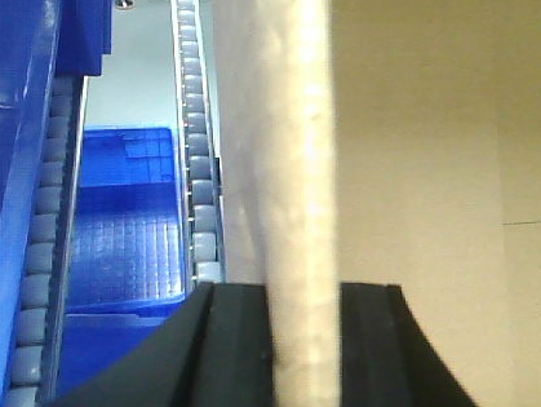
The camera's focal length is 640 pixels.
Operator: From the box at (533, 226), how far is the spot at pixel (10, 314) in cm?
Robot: About 30.8 centimeters.
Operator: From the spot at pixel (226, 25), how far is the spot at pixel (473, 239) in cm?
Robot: About 23.0 centimeters.
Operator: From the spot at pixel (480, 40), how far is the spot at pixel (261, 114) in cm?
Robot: About 26.2 centimeters.
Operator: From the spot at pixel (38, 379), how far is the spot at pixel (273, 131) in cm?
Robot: About 44.5 centimeters.
